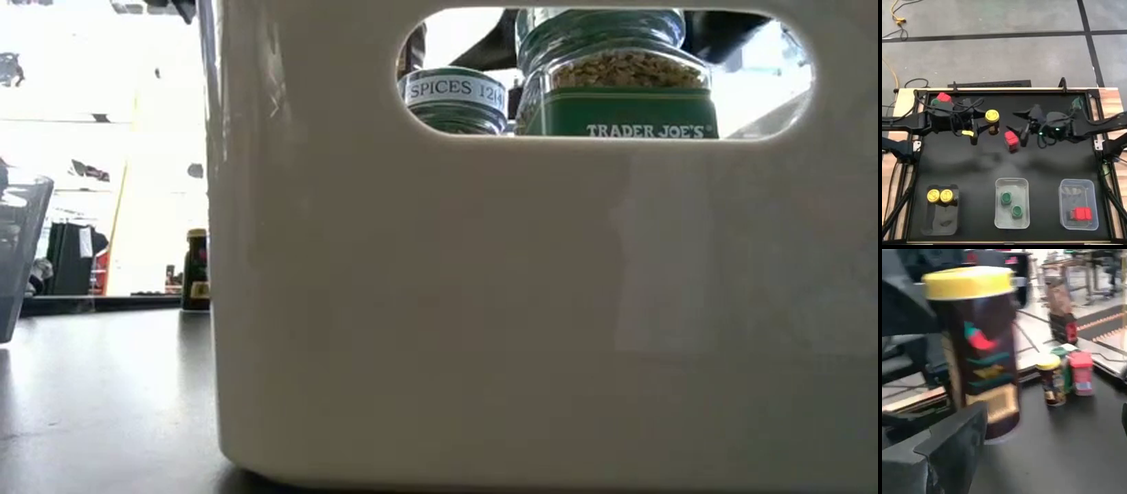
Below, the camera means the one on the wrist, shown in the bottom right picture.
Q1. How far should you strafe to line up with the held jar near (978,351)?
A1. 4.5 centimeters to the left

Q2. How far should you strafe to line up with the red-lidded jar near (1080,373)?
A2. 8.9 centimeters to the right

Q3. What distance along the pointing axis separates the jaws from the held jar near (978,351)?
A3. 3.1 centimeters

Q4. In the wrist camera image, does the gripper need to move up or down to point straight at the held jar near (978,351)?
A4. up

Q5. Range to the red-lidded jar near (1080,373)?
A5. 50.2 centimeters

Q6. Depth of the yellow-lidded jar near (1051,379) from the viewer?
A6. 48.8 centimeters

